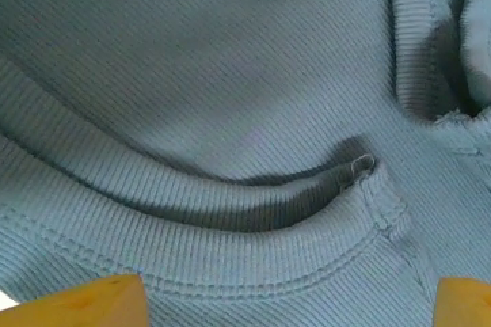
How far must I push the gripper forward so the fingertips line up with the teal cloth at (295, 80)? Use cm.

Around 8.6 centimeters to go.

